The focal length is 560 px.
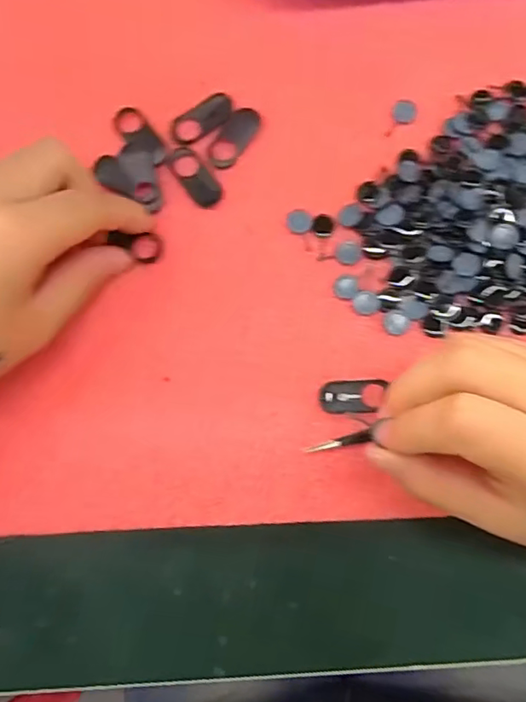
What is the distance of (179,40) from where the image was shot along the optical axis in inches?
10.64

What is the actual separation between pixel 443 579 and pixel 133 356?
0.167 metres

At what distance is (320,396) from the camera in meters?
0.234

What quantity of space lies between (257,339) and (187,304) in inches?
1.37

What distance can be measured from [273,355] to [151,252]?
7.0cm

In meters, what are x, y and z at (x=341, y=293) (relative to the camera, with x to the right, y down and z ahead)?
(0.034, -0.025, 0.244)

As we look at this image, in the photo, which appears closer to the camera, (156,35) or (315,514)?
(315,514)

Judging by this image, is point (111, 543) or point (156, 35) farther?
point (156, 35)

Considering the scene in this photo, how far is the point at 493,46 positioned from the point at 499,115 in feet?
0.118

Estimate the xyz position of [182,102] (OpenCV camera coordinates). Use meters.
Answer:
(-0.036, -0.113, 0.263)

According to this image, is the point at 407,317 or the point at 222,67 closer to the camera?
the point at 407,317

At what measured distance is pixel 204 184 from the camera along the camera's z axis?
0.836 ft

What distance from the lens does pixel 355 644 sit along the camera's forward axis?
23.1cm

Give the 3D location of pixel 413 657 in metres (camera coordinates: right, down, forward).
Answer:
(0.065, 0.131, 0.229)

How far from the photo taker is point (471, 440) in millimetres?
156

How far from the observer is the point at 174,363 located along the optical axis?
0.795 feet

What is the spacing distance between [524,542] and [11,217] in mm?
206

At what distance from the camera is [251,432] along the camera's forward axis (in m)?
0.236

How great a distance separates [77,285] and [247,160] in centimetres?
9.4

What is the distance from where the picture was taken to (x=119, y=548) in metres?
0.243

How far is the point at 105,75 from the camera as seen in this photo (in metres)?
0.265
